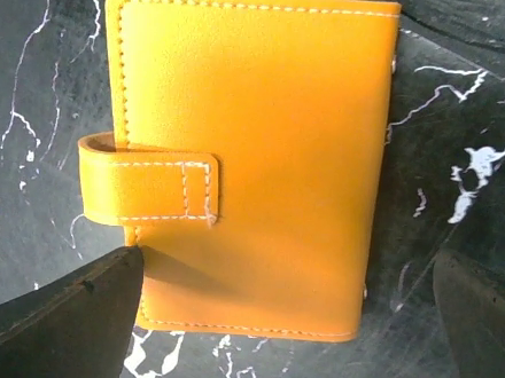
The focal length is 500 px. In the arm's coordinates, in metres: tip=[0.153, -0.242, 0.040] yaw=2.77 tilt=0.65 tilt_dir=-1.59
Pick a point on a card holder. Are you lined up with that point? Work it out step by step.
Card holder: pixel (230, 173)
Spot straight below the gripper: (286, 260)
Offset right in the image: about -0.013 m
Offset up in the image: about 0.028 m
Image right, in the arm's axes = (cos(yaw), sin(yaw)) = (cos(2.77), sin(2.77)) = (-0.932, 0.363)
Image up, in the arm's axes = (-sin(yaw), cos(yaw)) = (-0.363, -0.932)
Move = offset right * image right + offset up * image up = -0.013 * (-0.932, 0.363) + 0.028 * (-0.363, -0.932) = (0.002, -0.031) m
Goal = tip + move = (0.153, -0.242) + (0.002, -0.031) = (0.155, -0.273) m
Distance to move = sqrt(0.002^2 + (-0.031)^2) = 0.031 m
Lined up (within 0.02 m)? 0.031 >= 0.02, so no
